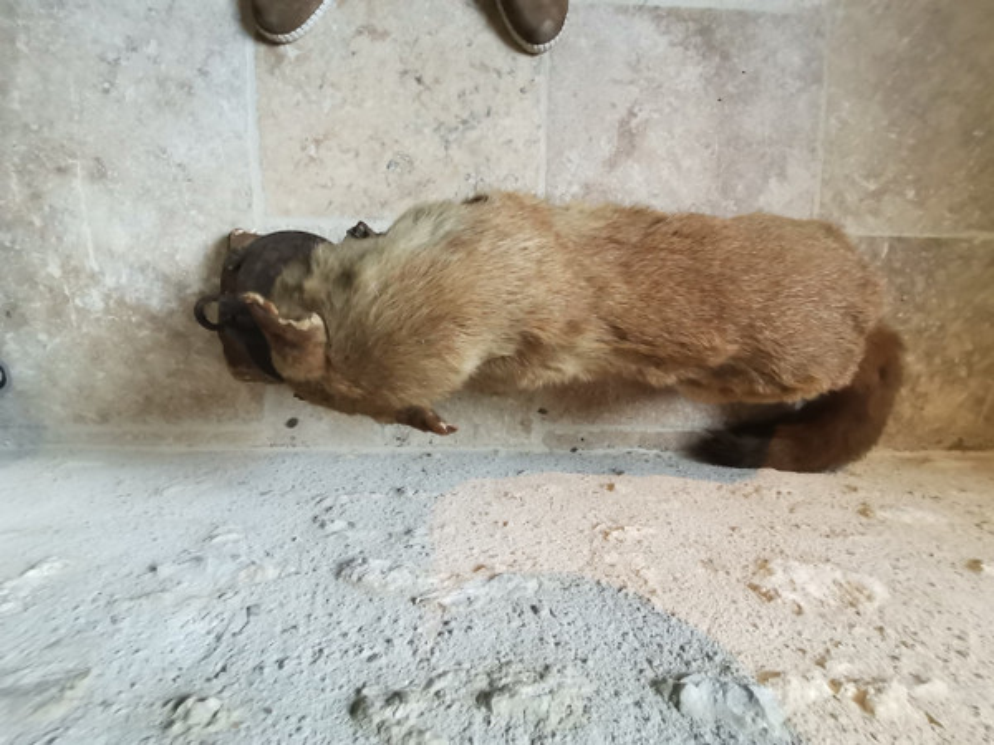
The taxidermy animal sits 81.4 cm from the camera.
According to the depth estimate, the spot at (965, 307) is 114.8 cm from the camera.
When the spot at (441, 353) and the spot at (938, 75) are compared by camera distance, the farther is the spot at (938, 75).
